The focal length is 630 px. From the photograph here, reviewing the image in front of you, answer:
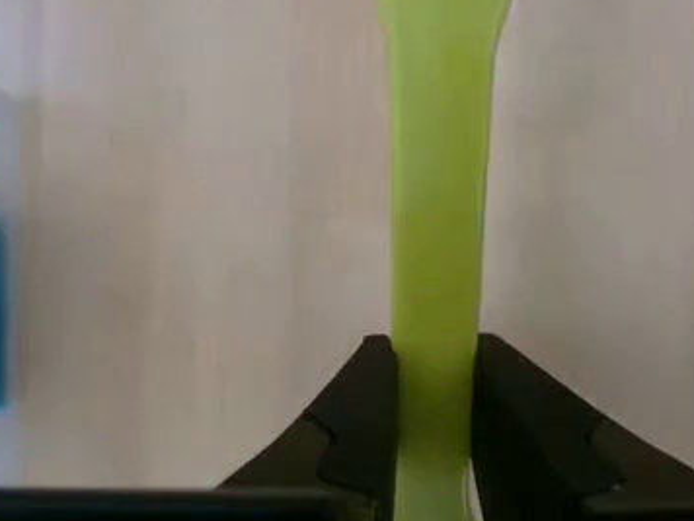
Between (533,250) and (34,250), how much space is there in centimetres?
15.4

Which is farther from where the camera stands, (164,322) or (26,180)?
(26,180)

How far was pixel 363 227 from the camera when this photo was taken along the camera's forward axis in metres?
0.16

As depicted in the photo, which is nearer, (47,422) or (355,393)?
(355,393)

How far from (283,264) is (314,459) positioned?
0.10 m

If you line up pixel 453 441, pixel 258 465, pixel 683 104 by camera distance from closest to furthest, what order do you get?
pixel 258 465, pixel 453 441, pixel 683 104

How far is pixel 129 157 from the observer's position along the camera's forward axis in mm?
187

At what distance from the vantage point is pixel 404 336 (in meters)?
0.10

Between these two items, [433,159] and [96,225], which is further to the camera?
[96,225]

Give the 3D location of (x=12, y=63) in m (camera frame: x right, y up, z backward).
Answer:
(-0.112, 0.066, -0.210)

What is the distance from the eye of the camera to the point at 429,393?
9.4 centimetres

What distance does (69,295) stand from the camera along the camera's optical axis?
0.19m

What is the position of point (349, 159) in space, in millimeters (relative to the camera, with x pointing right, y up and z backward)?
(1, 25, -159)

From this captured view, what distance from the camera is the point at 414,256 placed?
96 millimetres

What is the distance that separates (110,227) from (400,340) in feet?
0.41

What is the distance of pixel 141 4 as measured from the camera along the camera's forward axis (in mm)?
188

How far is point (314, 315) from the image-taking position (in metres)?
0.16

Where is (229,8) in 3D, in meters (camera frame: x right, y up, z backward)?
(-0.033, 0.070, -0.176)

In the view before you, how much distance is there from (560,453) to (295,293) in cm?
10.5

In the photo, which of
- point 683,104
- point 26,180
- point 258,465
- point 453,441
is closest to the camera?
point 258,465

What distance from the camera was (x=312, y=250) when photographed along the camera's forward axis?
0.16 m

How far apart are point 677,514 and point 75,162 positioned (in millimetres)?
195

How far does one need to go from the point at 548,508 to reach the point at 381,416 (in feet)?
0.08
